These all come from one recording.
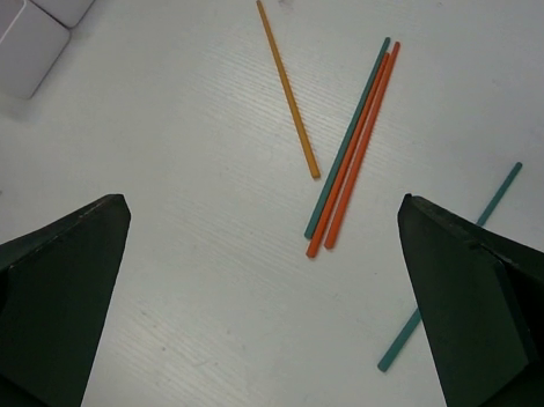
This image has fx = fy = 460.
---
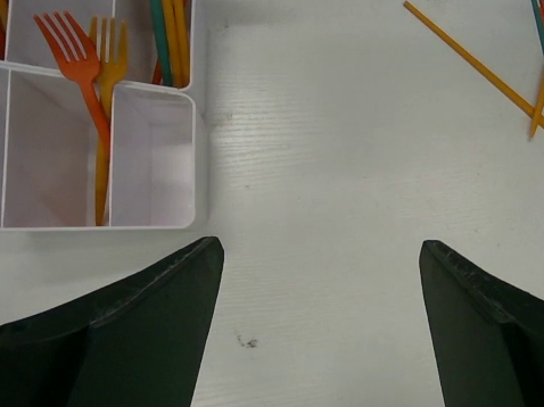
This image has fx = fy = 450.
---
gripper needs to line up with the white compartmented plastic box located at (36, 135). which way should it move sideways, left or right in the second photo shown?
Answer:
left
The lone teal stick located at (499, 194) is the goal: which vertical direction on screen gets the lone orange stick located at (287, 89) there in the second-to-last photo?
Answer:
down
